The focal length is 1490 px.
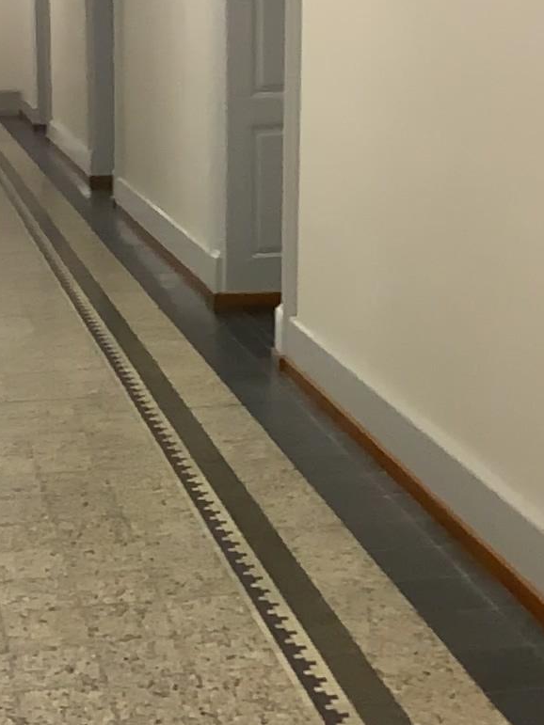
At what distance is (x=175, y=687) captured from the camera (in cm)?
329

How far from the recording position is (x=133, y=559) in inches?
156

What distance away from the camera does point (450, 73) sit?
4.12 metres

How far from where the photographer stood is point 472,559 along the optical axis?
3.98 m

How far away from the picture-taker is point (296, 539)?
162 inches

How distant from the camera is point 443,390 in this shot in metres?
4.41

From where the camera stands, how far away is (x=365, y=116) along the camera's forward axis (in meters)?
4.79
